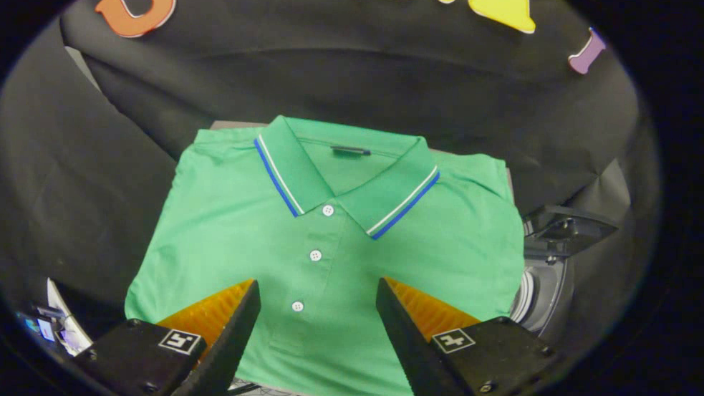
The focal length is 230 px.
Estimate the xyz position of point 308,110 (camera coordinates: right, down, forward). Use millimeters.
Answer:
(-127, -306, 648)

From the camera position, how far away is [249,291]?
120 mm

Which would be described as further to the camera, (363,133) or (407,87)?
(407,87)

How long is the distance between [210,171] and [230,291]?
0.13 meters

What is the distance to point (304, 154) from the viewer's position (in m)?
0.20

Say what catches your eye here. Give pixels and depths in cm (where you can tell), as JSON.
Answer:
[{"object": "folded green polo shirt", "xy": [329, 248], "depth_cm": 16.2}, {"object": "washing machine", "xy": [544, 284]}]

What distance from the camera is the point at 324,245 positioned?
0.16 m

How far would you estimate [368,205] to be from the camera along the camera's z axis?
0.586 ft

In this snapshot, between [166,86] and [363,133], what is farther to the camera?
[166,86]

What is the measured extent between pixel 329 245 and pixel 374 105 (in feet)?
1.83

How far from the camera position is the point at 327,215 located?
17.5 cm

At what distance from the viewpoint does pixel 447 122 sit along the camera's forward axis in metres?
0.64

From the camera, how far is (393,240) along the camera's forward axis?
16.9cm

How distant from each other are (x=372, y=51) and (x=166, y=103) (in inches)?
27.90

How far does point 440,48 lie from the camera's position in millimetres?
361

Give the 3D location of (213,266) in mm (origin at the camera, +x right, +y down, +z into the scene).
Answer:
(-104, 62, 146)

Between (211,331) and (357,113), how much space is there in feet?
2.24

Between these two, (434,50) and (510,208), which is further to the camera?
(434,50)
